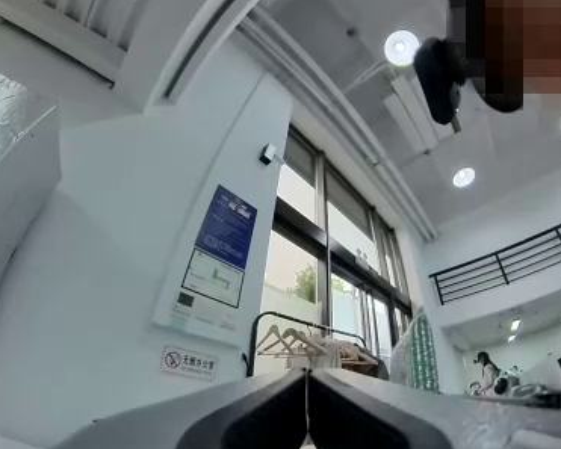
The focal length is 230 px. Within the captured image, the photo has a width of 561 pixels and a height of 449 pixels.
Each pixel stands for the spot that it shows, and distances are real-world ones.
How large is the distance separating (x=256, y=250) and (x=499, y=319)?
5970mm

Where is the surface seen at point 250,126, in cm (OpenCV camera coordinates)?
(-26.9, -85.9, 196.4)

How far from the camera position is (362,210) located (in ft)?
14.18

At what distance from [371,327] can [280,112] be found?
2.84m

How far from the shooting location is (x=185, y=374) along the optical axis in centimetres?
79.3

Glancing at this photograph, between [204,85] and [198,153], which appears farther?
[204,85]

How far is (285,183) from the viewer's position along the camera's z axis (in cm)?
273.1

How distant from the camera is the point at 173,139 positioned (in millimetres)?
1322

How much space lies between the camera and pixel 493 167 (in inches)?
157.51

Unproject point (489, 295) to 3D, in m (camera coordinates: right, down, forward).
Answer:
(4.632, 1.448, 3.714)

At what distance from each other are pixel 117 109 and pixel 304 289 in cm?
198.3

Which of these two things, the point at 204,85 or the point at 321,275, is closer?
the point at 204,85

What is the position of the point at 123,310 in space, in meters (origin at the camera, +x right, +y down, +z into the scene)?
(-0.619, 0.313, 0.766)

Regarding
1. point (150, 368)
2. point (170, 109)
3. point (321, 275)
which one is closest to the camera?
point (150, 368)

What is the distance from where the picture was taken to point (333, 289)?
237.7 centimetres

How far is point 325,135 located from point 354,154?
69.4 centimetres

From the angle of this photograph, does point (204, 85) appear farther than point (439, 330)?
No

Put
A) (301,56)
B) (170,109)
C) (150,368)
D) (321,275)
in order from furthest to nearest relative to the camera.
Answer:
(301,56) → (321,275) → (170,109) → (150,368)

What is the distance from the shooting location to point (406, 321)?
3.51 metres

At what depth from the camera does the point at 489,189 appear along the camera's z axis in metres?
4.39

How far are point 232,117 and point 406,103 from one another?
10.913ft

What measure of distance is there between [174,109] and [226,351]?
150.9 cm

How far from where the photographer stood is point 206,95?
68.61 inches
